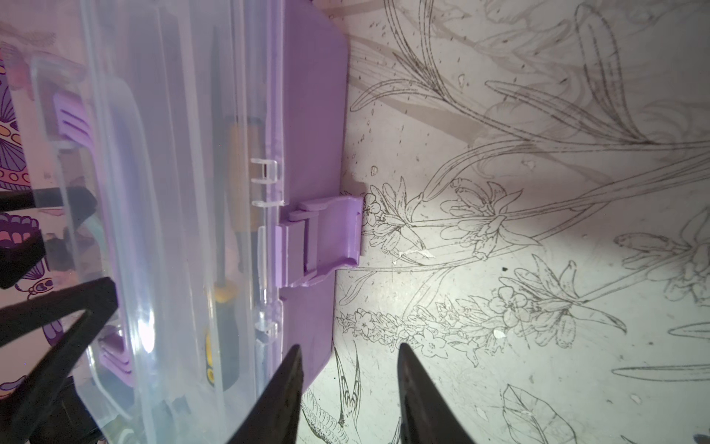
The estimated depth of pixel (392, 229) from the camera is 0.171 m.
The distance between the lens and pixel (385, 114) is 0.160 m.
The estimated depth of pixel (599, 337) from the camera is 0.125 m.
